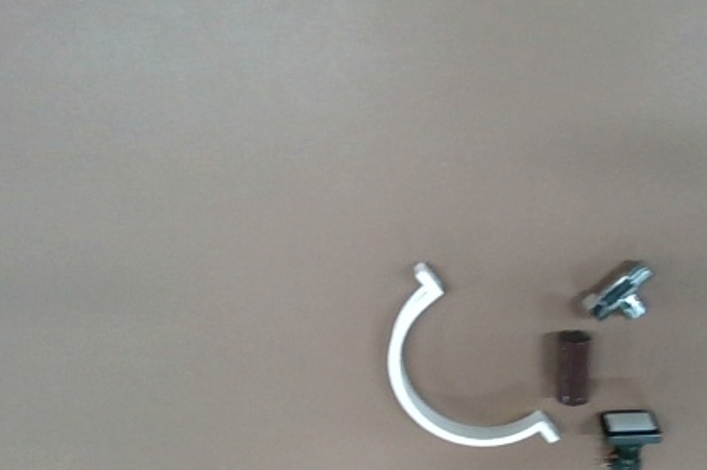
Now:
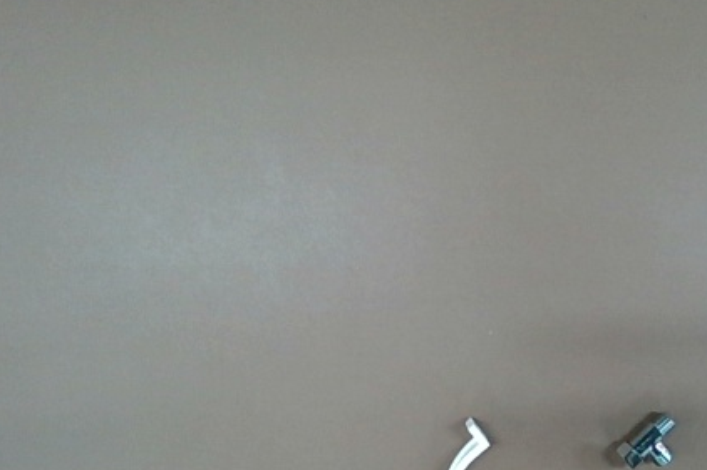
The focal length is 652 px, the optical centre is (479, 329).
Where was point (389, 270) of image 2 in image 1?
[322, 83]
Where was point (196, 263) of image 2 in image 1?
[88, 70]
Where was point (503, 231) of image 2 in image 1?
[460, 36]
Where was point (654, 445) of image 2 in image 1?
[625, 298]
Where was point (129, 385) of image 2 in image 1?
[31, 218]
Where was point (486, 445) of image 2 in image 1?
[440, 292]
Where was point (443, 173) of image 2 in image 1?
out of view
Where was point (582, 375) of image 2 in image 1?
[549, 216]
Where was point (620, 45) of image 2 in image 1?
out of view
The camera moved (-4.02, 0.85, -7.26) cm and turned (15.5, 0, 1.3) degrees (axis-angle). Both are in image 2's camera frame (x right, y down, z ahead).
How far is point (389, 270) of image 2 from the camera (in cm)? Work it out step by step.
In image 1: (322, 83)
Lens distortion: small
With the camera's turn undone = (322, 83) rotated by (-15.5, 0, -1.3) degrees = (328, 273)
Shift in x = 328 - 389 = -61 px
Pixels from centre = 328 - 479 = -151 px
Depth = (focal length * move right - pixels from centre * move ahead) / shift = (652 * (-4.02) - (-151) * (-7.26)) / (-61) = (-2621.04 - 1096.26) / (-61) = -3717.3 / (-61) = 60.9 cm
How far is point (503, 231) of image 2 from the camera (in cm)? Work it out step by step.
In image 1: (460, 36)
Lens distortion: small
With the camera's turn undone = (460, 36) rotated by (-15.5, 0, -1.3) degrees = (457, 230)
Shift in x = 457 - 503 = -46 px
Pixels from centre = 457 - 479 = -22 px
Depth = (focal length * move right - pixels from centre * move ahead) / shift = (652 * (-4.02) - (-22) * (-7.26)) / (-46) = (-2621.04 - 159.72) / (-46) = -2780.76 / (-46) = 60.5 cm
